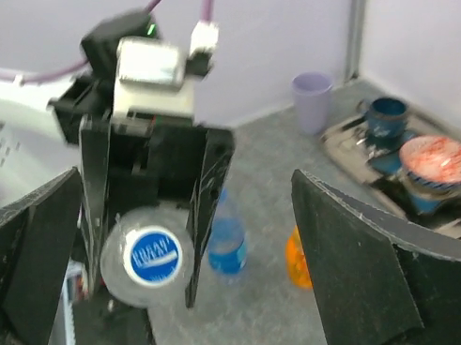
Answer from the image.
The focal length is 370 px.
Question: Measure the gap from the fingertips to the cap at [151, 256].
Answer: 6.3 centimeters

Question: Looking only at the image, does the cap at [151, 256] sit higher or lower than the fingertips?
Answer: lower

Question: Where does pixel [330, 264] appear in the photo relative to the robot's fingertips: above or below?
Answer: below

